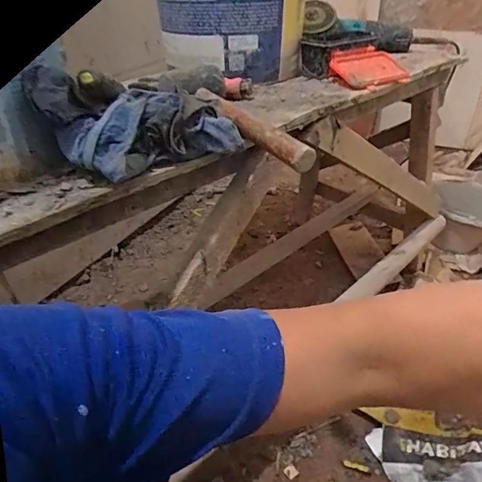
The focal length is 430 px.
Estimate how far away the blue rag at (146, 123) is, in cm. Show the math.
Edge pixels: (35, 108), (243, 138)
Real size ~ 23.3 cm
Apparent size = sqrt((243 - 35)**2 + (138 - 108)**2) = 210 px
Distance from the camera = focal length * real size / apparent size = 430 * 23.3 / 210 = 47.7 cm
